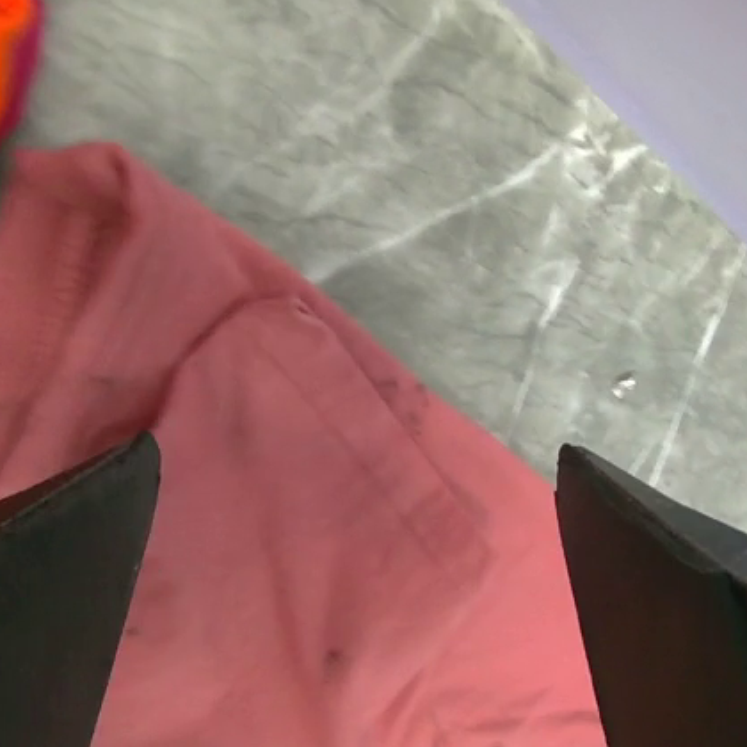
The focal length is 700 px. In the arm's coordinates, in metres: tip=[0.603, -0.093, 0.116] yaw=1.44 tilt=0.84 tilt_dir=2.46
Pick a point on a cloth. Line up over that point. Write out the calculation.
Cloth: at (353, 626)
Going straight down, the gripper lands at: (233, 384)
Error right in the picture ≈ 0.049 m
Error up in the picture ≈ -0.104 m
Picture right, in the arm's axes = (cos(yaw), sin(yaw)) = (cos(1.44), sin(1.44)) = (0.130, 0.991)
Picture up, in the arm's axes = (-sin(yaw), cos(yaw)) = (-0.991, 0.130)
Move = error right × picture right + error up × picture up = 0.049 × (0.130, 0.991) + (-0.104) × (-0.991, 0.130) = (0.109, 0.035) m
Goal = tip + move = (0.603, -0.093) + (0.109, 0.035) = (0.712, -0.058) m
Distance to move = √(0.109² + 0.035²) = 0.114 m
Lined up already (within 0.02 m)? 0.114 ≥ 0.02, so no
